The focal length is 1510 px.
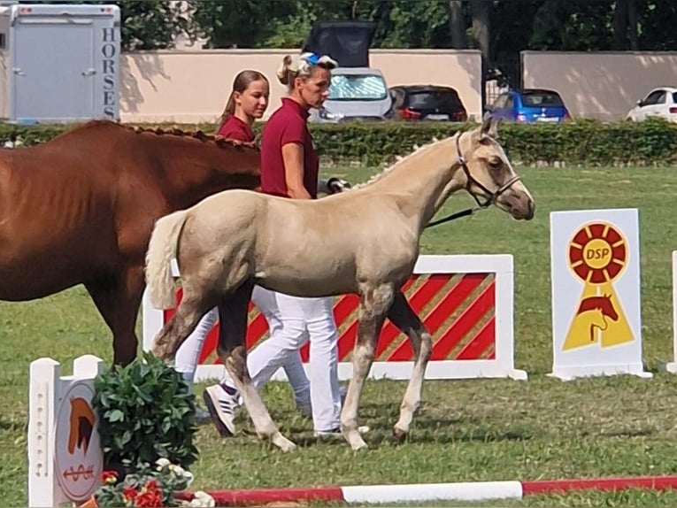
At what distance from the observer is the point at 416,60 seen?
142ft

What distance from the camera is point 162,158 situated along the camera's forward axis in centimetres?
872

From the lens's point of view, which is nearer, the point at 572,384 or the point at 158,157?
the point at 158,157

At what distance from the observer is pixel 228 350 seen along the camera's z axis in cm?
808

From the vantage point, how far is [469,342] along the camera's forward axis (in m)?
11.1

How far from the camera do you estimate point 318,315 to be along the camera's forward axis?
8523 mm

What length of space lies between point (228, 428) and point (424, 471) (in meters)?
1.45

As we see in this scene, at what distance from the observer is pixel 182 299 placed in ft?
25.8

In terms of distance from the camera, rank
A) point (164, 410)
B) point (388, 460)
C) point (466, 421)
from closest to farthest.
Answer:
1. point (164, 410)
2. point (388, 460)
3. point (466, 421)

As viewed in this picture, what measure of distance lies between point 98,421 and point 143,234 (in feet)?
8.57

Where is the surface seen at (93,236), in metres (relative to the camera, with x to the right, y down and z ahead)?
(-1.40, -0.10, 8.59)

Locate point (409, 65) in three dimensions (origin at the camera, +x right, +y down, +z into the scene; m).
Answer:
(2.03, -5.39, 43.22)

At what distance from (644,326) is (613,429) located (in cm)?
464

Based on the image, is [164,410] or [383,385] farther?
[383,385]

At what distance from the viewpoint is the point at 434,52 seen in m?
43.2

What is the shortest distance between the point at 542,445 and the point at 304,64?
7.99 feet

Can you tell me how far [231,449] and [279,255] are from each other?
1.13 metres

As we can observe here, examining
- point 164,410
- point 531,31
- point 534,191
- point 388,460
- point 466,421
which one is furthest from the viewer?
point 531,31

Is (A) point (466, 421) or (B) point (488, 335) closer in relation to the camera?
(A) point (466, 421)

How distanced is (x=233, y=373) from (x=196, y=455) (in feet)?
5.54

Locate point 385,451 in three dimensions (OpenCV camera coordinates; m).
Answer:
(0.25, 1.04, 7.96)

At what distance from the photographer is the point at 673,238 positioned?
702 inches

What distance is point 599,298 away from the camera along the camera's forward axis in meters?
11.2
